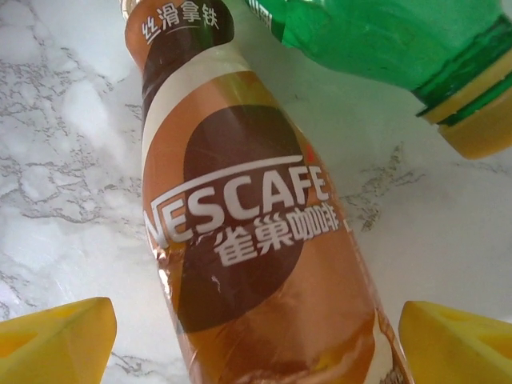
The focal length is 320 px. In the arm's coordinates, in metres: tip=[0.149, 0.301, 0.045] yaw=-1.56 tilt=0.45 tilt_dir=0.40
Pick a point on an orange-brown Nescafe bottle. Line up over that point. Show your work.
Orange-brown Nescafe bottle: at (256, 240)
Where the gripper would land: (257, 316)
Offset right in the image: about 0.004 m
Offset up in the image: about 0.027 m
Image right, in the arm's axes = (cos(yaw), sin(yaw)) = (cos(-1.56), sin(-1.56)) = (0.011, -1.000)
Image up, in the arm's axes = (-sin(yaw), cos(yaw)) = (1.000, 0.011)
Move = offset right * image right + offset up * image up = 0.004 * (0.011, -1.000) + 0.027 * (1.000, 0.011) = (0.027, -0.004) m
Target = tip + move = (0.149, 0.301) + (0.027, -0.004) = (0.176, 0.297) m
Distance to move = sqrt(0.027^2 + (-0.004)^2) = 0.027 m
Lined up before the move (within 0.02 m)? 0.027 >= 0.02, so no
